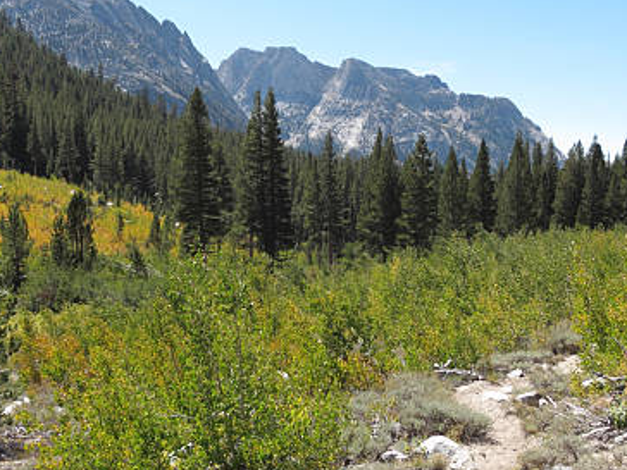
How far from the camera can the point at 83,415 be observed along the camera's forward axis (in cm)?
872

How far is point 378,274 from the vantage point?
77.5ft

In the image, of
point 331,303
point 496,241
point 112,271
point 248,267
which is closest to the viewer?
point 331,303

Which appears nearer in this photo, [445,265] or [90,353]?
[90,353]

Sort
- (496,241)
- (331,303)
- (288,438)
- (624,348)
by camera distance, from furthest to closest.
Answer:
(496,241) → (331,303) → (624,348) → (288,438)

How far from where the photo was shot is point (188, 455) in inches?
292

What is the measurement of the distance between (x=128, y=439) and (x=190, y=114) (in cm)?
2682

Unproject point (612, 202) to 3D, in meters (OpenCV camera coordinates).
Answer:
(39.54, -4.35, 64.41)

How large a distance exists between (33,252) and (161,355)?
3804 cm

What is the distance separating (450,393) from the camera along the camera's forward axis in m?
12.0

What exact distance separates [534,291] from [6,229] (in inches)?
1575

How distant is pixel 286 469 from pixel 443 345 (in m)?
7.45

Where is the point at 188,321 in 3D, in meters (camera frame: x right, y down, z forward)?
(-1.92, 1.33, 7.98)

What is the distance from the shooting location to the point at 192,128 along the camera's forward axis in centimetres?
3144

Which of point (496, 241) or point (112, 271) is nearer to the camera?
point (496, 241)

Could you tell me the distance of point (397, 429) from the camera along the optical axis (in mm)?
9707

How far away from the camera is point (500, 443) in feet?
30.5

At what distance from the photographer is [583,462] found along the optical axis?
6.78 m

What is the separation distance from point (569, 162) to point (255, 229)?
5263 cm

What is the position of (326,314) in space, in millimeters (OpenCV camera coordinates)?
(363, 2043, 13168)

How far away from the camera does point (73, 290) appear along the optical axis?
114 ft

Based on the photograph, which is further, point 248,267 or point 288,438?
point 248,267

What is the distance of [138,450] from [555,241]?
24.2 metres
